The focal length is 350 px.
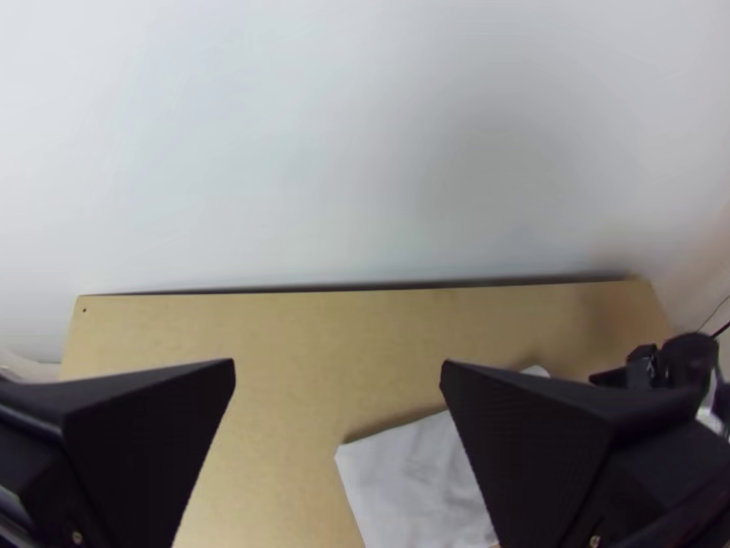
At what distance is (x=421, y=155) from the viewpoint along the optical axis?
14.58 inches

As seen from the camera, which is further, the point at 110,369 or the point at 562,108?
the point at 110,369

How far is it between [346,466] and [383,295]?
0.252 meters

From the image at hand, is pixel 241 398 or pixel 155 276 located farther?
pixel 155 276

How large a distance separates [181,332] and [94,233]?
0.601 ft

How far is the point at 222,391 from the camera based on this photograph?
0.298 ft

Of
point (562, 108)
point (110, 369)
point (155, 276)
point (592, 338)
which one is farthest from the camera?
point (592, 338)

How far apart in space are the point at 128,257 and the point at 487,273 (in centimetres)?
57.2

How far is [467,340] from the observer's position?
0.502 metres

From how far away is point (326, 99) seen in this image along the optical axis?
29.6 centimetres

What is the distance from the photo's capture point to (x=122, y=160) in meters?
0.287

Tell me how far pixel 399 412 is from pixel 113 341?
413mm

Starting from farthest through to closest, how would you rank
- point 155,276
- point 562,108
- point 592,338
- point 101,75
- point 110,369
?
point 592,338
point 155,276
point 110,369
point 562,108
point 101,75

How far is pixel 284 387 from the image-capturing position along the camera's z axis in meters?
0.419

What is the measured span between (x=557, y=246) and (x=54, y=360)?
1.188 m

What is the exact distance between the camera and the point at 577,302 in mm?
586

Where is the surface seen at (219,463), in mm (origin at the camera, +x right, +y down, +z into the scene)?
(-168, 225, 345)

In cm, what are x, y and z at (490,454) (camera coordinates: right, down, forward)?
(3.2, 4.5, 7.6)

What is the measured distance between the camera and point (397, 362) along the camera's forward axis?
465 mm

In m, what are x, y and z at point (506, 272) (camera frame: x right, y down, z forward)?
(0.259, -0.003, 0.605)

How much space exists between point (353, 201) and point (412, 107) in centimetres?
13.6

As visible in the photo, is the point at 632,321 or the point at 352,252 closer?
the point at 352,252

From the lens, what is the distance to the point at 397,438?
1.313ft
